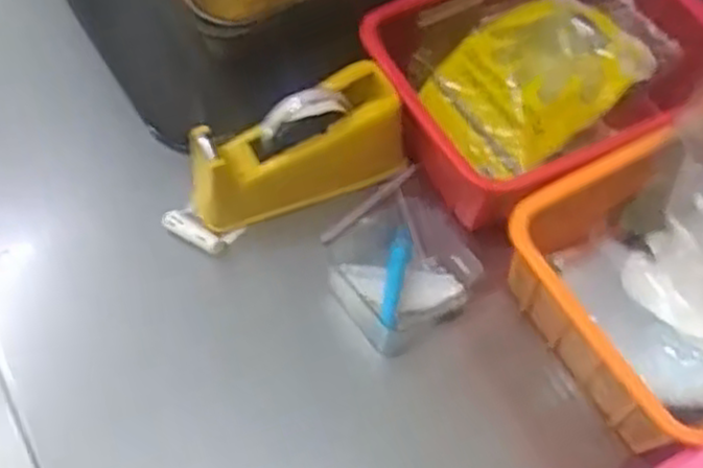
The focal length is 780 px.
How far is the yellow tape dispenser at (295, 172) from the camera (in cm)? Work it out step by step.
Endpoints: (191, 194), (401, 109)
True size ~ 20.4 cm
Size in pixels = sqrt((401 - 191)**2 + (194 - 109)**2) = 227 px
Distance from the camera = focal length * true size / size in pixels = 780 * 20.4 / 227 = 70.1 cm
